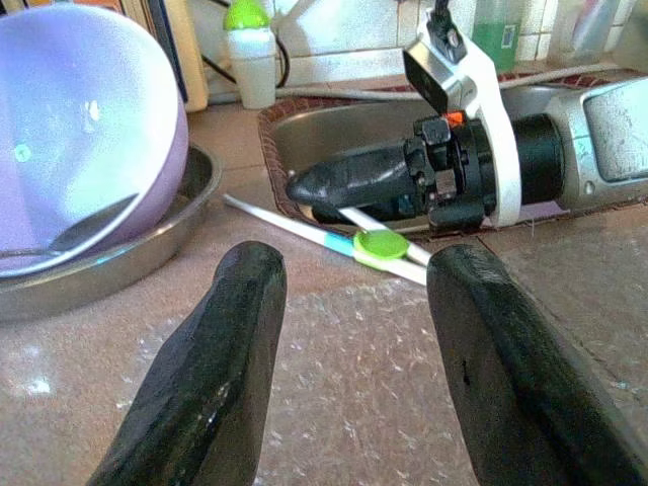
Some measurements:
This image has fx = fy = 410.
What depth would a depth sensor at the camera report for point (632, 28)? A rough figure will do.

About 49 centimetres.

Tell me the distance from the camera to point (414, 188). A rough figure will do.

About 20 centimetres.

How distant is point (491, 135) from point (378, 57)? A rough figure will do.

About 42 centimetres.

